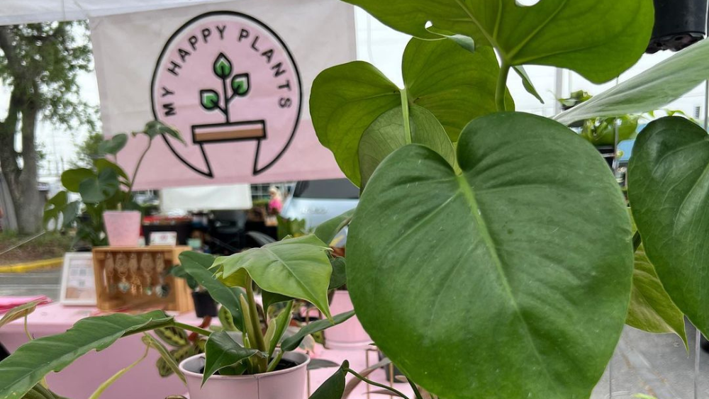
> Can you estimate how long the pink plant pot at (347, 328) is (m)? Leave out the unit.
0.16
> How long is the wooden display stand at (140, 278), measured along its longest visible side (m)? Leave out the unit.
0.31
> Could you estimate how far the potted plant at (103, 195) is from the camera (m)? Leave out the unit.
2.47
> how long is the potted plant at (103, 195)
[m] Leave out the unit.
0.46
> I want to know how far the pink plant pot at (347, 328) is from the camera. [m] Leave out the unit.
2.03
